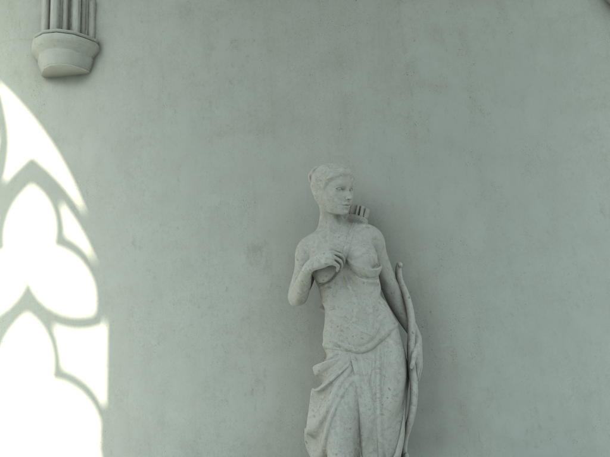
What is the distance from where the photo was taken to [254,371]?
3.87 m

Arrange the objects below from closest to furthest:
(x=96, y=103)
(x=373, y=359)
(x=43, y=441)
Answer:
(x=373, y=359) < (x=43, y=441) < (x=96, y=103)

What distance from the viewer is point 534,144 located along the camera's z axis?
12.9 ft

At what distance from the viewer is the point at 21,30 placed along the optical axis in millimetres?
4537

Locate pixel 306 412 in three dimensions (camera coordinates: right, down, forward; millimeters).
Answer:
(11, 1317, 3785)

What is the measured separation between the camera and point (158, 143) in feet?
13.9

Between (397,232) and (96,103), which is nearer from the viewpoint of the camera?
(397,232)

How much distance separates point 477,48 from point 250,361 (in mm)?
2956

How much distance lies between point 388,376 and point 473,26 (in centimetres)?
277

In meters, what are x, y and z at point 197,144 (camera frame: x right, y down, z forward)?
(-0.86, -0.67, 4.20)

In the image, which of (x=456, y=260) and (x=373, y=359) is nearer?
(x=373, y=359)

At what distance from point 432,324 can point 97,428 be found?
2.58m

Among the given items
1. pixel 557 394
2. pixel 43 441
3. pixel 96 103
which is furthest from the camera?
pixel 96 103

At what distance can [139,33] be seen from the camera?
14.5 feet

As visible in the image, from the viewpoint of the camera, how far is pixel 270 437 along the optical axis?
3780mm

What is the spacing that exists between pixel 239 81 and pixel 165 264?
61.8 inches

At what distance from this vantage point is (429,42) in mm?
4150

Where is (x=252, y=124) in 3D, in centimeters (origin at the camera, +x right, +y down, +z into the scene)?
(-42, -83, 419)

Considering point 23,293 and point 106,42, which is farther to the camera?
point 106,42

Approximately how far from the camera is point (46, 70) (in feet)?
14.2

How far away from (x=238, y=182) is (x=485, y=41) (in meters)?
2.21

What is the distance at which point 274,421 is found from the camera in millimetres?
3795

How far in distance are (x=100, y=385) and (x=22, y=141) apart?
2.10 meters
